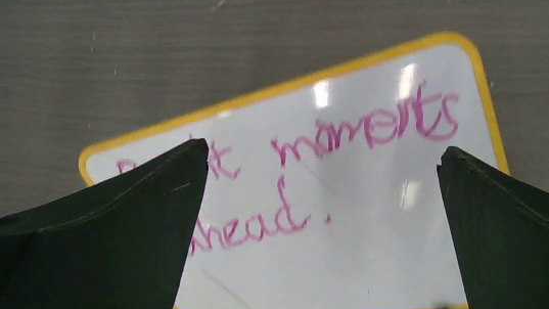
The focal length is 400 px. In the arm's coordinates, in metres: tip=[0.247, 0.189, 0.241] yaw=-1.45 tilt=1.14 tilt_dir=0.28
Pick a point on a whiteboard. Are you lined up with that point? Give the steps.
Whiteboard: pixel (321, 233)
Spot straight below the gripper: (387, 175)
Gap right in the image ≈ -0.054 m
Gap up in the image ≈ -0.040 m
Image right, in the arm's axes = (cos(yaw), sin(yaw)) = (cos(-1.45), sin(-1.45)) = (0.121, -0.993)
Image up, in the arm's axes = (-sin(yaw), cos(yaw)) = (0.993, 0.121)
Move = gap right × image right + gap up × image up = -0.054 × (0.121, -0.993) + (-0.040) × (0.993, 0.121) = (-0.046, 0.049) m
New position = tip + move = (0.247, 0.189) + (-0.046, 0.049) = (0.201, 0.238) m
Distance to move = √((-0.046)² + 0.049²) = 0.067 m
Lined up (within 0.02 m)? 0.067 ≥ 0.02, so no
